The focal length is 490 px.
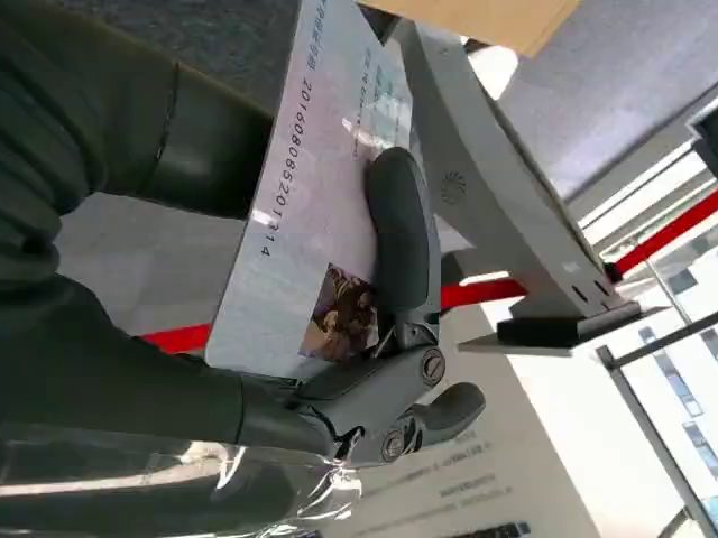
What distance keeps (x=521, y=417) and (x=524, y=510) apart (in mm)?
595

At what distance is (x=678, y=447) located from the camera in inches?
130.14

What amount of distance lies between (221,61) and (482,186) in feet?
2.551

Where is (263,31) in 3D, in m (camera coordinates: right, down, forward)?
(-0.250, -0.627, 1.303)

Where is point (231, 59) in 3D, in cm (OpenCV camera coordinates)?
(-34.1, -56.7, 134.3)

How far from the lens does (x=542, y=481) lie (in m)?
2.870

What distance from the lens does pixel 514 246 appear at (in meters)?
1.167

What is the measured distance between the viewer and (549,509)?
282.7 cm

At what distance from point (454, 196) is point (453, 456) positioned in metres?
2.715

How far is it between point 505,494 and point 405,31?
9.431 feet

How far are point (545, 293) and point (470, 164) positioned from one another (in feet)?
1.272

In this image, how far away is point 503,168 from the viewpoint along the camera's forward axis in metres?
1.288

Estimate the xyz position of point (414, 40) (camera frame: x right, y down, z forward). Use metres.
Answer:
(0.162, -0.657, 1.385)

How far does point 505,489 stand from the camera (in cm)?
309.1

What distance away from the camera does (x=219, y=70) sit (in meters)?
1.359

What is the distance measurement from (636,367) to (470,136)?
10.107 ft

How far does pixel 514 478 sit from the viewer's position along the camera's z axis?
9.957 ft

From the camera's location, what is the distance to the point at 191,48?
1275 mm
